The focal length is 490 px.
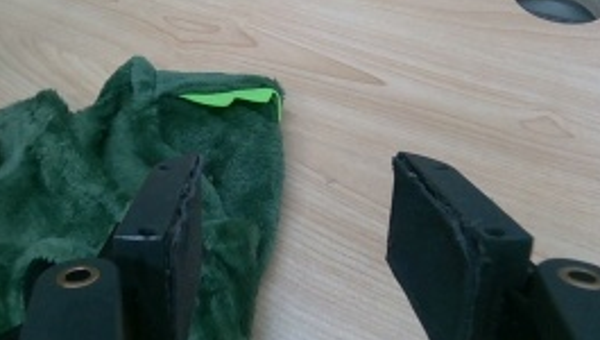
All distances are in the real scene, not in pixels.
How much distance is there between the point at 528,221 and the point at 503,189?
0.052ft

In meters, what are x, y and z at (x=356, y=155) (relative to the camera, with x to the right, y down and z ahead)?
(0.024, -0.007, 0.219)

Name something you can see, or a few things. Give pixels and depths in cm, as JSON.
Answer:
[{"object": "green fleece", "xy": [37, 205], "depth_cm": 19.0}]

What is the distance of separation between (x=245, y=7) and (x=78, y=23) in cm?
10.0

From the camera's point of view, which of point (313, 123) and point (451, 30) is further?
point (451, 30)

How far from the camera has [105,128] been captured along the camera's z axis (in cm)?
22.0

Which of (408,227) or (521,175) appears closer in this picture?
(408,227)

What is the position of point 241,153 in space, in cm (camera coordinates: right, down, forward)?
(-2.4, -0.7, 19.6)

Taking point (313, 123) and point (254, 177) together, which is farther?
point (313, 123)

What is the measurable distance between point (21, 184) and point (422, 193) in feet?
0.56

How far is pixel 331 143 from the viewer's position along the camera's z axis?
8.79 inches

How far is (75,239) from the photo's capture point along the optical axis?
0.18 metres

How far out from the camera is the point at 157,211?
0.08 meters

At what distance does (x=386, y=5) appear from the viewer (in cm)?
27.7

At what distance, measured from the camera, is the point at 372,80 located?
0.804 ft

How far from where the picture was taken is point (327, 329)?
17.6 cm

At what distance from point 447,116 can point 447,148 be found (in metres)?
0.02

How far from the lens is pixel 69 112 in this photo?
0.22m
